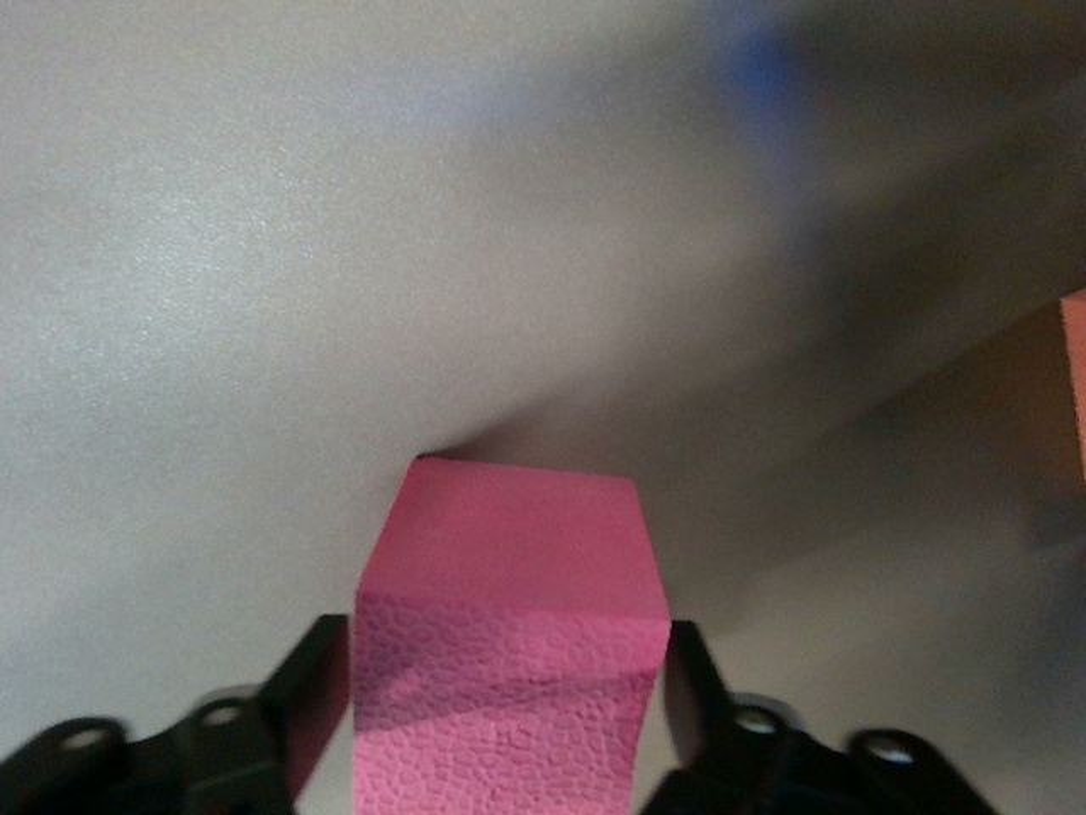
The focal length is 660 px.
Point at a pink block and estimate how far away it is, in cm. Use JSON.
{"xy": [515, 620], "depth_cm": 12.1}
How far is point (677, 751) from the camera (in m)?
0.14
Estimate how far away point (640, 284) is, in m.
0.16
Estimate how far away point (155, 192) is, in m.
0.15
